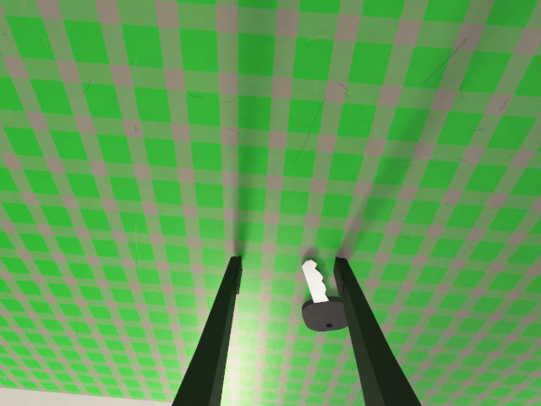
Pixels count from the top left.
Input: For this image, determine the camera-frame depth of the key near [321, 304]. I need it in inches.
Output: ~5.8 inches
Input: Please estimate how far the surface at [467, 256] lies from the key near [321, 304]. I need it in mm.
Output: ~73 millimetres
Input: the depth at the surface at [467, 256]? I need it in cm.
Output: ~12.7 centimetres
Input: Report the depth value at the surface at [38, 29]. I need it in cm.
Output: ~8.6 centimetres
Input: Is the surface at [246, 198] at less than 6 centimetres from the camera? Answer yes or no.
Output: no
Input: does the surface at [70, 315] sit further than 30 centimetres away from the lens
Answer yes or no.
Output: no
